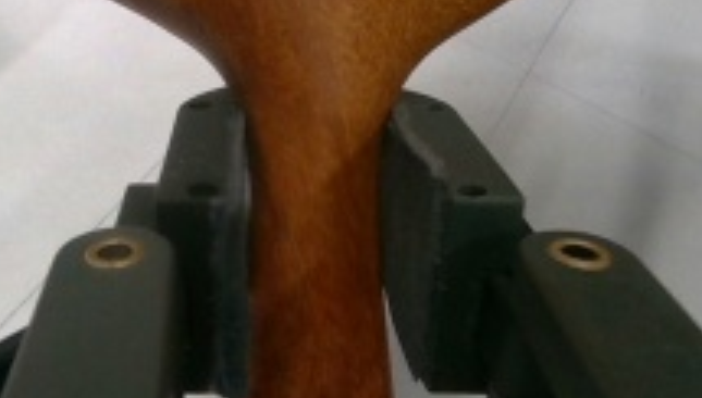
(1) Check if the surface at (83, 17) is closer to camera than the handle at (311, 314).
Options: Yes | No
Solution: No
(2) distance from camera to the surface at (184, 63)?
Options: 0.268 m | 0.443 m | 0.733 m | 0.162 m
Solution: 0.268 m
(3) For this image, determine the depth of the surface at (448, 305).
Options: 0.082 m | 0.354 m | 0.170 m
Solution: 0.082 m
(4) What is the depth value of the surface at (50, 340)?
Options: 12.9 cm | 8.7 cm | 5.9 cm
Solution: 5.9 cm
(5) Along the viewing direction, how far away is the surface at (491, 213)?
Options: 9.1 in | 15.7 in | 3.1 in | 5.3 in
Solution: 3.1 in
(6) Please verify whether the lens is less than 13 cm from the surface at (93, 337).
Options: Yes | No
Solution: Yes
